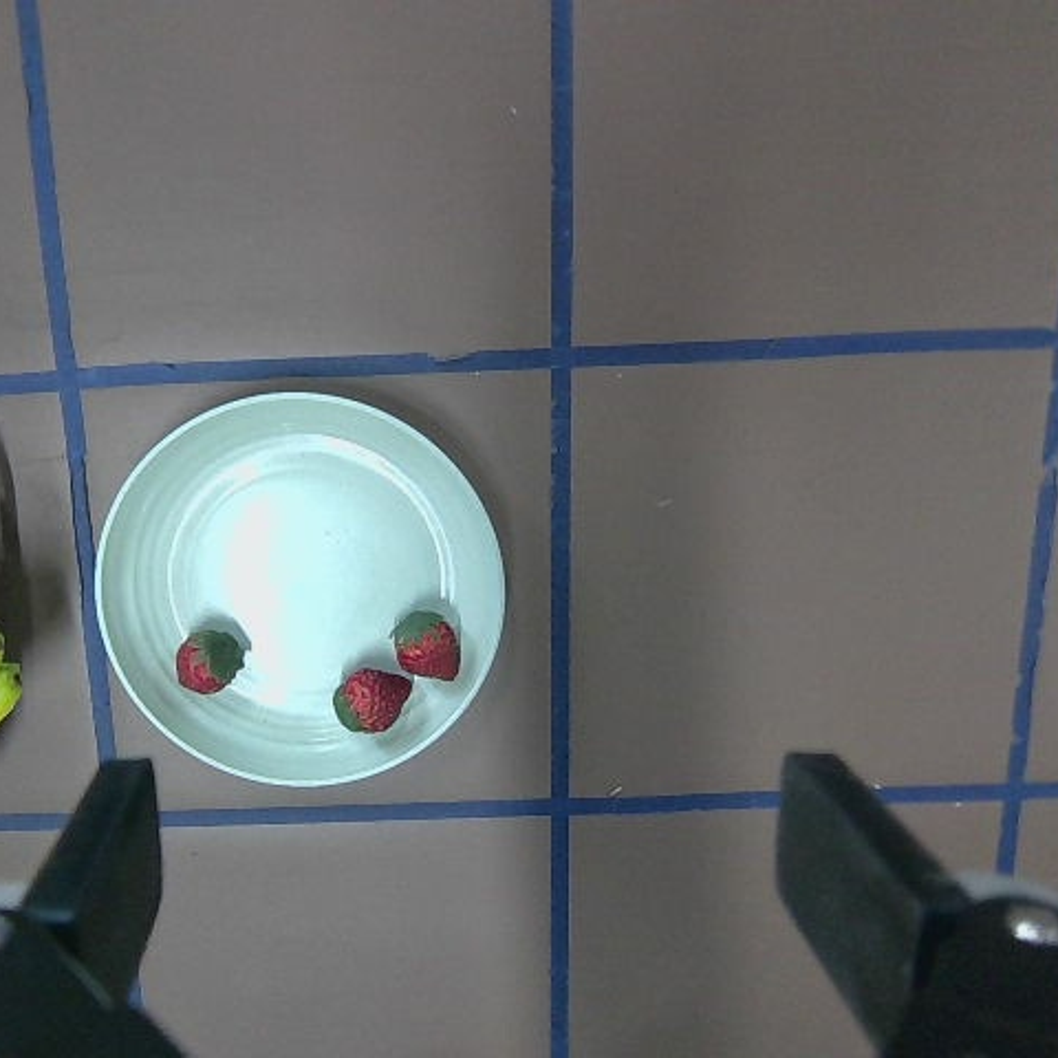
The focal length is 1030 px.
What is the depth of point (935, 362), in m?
0.490
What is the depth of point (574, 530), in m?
0.511
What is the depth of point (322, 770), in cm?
52.0
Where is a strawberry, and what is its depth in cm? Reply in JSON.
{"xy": [371, 695], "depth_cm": 50.3}
